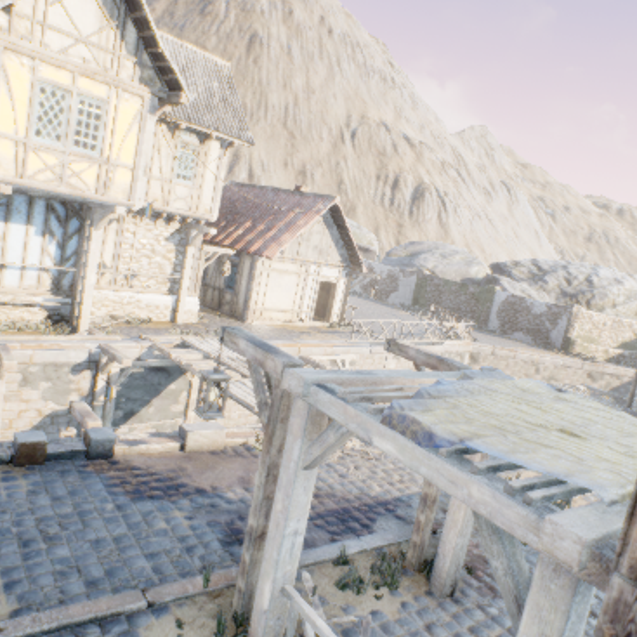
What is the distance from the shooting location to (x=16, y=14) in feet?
42.1

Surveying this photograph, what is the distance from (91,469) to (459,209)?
73916 mm

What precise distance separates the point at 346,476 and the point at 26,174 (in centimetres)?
1031

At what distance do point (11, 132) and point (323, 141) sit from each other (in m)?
69.3

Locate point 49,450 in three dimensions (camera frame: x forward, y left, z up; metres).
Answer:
(9.08, 4.18, -2.09)

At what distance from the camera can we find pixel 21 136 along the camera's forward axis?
44.4 ft

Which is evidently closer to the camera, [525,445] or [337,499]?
[525,445]

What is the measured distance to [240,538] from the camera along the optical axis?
777 cm

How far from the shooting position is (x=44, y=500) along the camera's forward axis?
7.93 meters

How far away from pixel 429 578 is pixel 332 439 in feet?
12.9

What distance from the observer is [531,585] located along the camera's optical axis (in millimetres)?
3151

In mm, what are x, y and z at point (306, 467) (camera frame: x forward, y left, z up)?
(5232, 93, -1411)

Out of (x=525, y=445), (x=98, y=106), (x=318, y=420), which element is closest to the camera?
(x=525, y=445)

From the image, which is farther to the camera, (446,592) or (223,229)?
(223,229)

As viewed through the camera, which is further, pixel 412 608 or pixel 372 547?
pixel 372 547

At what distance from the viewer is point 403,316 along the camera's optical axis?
37.7 meters

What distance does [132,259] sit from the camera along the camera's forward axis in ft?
65.5

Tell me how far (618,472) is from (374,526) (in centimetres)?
563

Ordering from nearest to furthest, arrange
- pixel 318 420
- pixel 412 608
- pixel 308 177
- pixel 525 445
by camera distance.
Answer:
pixel 525 445, pixel 318 420, pixel 412 608, pixel 308 177

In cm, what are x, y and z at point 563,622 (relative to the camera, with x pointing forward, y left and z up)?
(298, -138, -170)

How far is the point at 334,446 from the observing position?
498 centimetres

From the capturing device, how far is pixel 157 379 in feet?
57.3

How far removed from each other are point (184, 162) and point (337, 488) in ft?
45.8
